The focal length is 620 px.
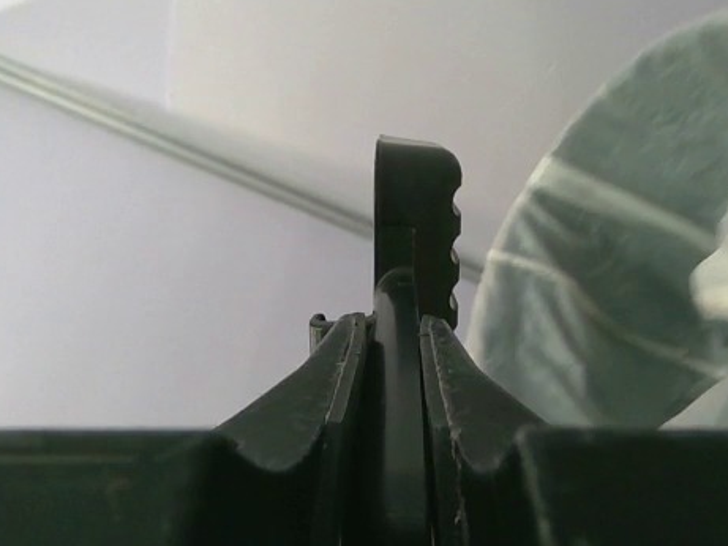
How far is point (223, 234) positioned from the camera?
93.4 cm

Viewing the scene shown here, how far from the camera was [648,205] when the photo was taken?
358 millimetres

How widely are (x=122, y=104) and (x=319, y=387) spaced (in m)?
0.934

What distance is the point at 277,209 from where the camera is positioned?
96.4cm

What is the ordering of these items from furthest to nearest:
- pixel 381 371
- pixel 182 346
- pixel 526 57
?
pixel 182 346 → pixel 526 57 → pixel 381 371

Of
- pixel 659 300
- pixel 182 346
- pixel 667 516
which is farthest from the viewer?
pixel 182 346

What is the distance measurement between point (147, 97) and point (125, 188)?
0.135 meters

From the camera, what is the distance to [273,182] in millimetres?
953

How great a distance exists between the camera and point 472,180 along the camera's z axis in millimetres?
790

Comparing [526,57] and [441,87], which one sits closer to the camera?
[526,57]

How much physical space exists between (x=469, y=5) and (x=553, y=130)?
17.8 cm

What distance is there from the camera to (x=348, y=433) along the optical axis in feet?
0.288

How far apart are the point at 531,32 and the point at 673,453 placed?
0.548m

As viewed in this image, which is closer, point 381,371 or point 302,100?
point 381,371

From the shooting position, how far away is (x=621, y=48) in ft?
1.636

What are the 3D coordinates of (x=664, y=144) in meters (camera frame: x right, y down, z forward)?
(0.173, -0.074, 0.344)

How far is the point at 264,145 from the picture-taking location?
90.0cm

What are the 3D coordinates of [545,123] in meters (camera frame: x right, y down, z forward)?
(0.189, -0.155, 0.629)

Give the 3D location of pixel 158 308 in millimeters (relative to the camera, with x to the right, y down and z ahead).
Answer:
(-286, 49, 888)

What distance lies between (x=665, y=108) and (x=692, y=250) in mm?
84

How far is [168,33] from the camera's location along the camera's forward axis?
711mm

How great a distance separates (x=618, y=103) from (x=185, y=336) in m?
0.698

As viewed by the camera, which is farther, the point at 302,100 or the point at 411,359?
the point at 302,100
